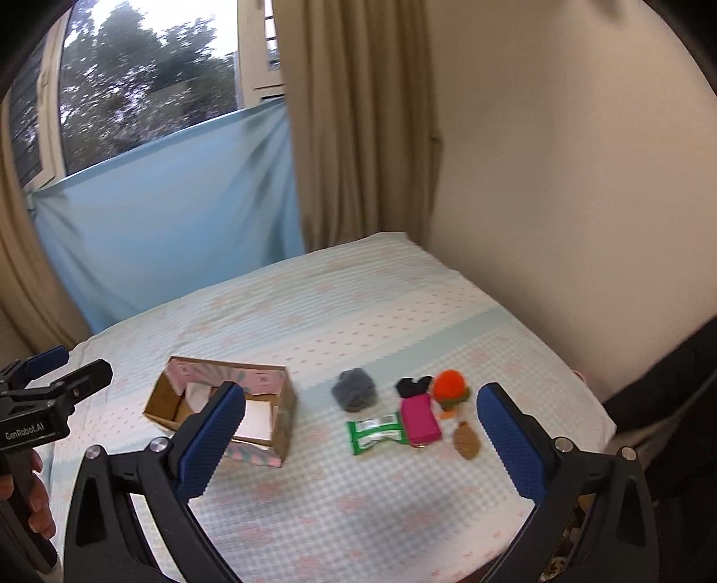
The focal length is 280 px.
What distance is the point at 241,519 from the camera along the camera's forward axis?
1.148 feet

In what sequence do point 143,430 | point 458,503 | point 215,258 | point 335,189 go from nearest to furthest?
point 458,503, point 143,430, point 335,189, point 215,258

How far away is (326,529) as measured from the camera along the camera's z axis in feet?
1.129

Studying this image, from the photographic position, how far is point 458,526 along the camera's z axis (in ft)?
1.063

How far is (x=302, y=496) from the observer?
0.395 m

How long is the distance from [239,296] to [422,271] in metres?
0.604

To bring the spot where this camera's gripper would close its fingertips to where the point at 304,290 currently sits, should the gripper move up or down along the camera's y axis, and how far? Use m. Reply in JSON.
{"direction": "up", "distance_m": 0.084}

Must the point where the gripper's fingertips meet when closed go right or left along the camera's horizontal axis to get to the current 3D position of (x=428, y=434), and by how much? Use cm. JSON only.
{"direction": "right", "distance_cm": 12.1}

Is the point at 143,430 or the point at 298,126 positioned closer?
the point at 143,430

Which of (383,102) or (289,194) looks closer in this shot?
(383,102)

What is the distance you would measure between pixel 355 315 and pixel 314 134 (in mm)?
602

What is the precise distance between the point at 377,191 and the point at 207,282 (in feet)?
2.693

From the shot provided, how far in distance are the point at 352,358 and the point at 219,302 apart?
47.8cm

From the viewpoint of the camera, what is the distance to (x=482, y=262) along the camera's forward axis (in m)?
0.925

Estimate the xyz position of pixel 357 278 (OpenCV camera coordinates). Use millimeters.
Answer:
(-6, -87, 879)

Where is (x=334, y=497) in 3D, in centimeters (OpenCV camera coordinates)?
(-4.3, 33.0, 39.3)

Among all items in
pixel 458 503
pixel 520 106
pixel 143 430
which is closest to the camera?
pixel 458 503

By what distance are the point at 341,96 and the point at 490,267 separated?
0.783 metres

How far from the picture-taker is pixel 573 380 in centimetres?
51.4

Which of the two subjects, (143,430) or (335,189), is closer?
(143,430)

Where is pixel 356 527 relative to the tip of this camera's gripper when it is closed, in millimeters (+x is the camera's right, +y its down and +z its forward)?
(-6, 327, 217)

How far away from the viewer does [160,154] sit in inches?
27.86

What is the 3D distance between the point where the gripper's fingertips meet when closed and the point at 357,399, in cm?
40.2

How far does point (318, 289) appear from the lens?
845 millimetres

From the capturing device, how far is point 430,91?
30.93 inches

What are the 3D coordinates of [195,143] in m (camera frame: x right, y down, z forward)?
(-0.611, -0.605, 0.760)

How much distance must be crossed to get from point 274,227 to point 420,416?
3.157ft
